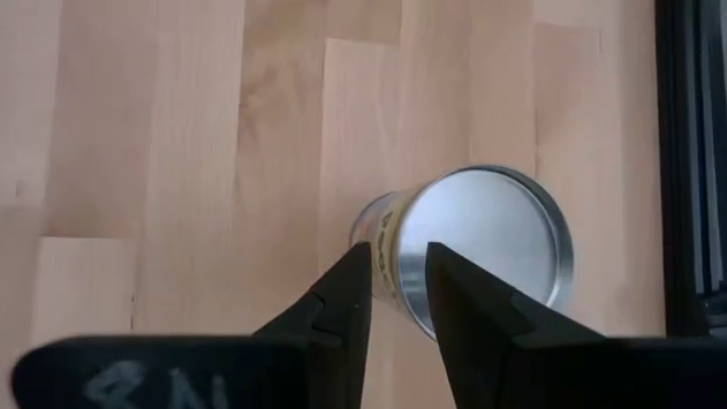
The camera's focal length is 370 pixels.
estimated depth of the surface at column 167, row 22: 20.8 cm
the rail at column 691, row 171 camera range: 25.2 cm
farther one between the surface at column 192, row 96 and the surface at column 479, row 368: the surface at column 192, row 96
